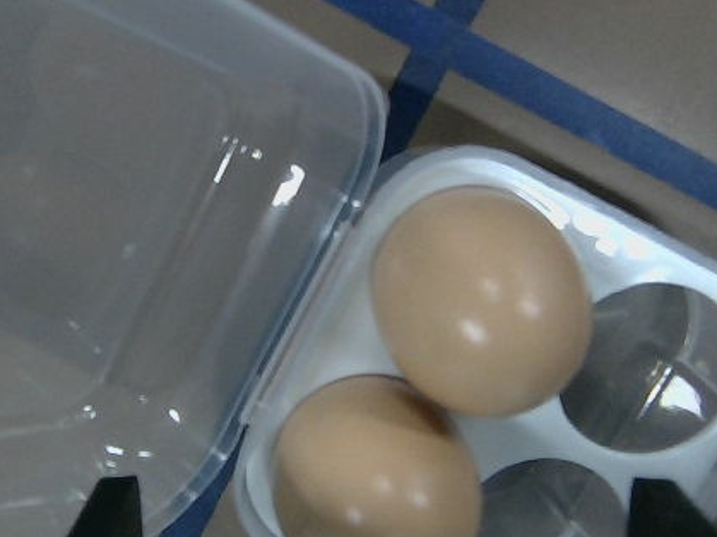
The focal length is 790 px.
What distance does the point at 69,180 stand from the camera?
183 millimetres

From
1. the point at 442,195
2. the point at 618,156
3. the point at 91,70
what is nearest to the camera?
the point at 442,195

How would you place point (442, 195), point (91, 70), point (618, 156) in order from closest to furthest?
point (442, 195) → point (91, 70) → point (618, 156)

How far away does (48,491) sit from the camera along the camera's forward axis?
8.05 inches

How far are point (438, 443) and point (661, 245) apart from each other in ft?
0.206

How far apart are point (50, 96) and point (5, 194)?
26mm

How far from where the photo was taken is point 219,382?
19.5 cm

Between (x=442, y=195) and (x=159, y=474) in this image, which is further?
(x=159, y=474)

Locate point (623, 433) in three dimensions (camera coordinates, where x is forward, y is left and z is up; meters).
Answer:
(0.193, -0.062, -0.039)

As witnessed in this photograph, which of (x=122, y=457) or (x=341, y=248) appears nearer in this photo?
(x=341, y=248)

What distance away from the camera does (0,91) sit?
17.6cm

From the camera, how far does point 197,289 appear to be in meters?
0.191

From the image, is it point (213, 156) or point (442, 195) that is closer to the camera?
point (442, 195)

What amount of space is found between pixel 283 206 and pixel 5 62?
0.071m

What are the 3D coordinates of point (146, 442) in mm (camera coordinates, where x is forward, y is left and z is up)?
(202, 55, -45)

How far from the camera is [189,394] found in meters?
0.197

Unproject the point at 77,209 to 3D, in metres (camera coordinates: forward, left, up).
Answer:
(0.184, 0.067, 0.014)

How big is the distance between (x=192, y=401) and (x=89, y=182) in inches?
2.35

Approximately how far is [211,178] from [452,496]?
0.089m

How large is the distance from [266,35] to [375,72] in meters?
0.027

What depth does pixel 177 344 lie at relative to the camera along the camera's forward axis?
0.194 metres

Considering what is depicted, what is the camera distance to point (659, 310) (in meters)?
0.197

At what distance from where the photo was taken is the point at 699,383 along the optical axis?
0.637ft
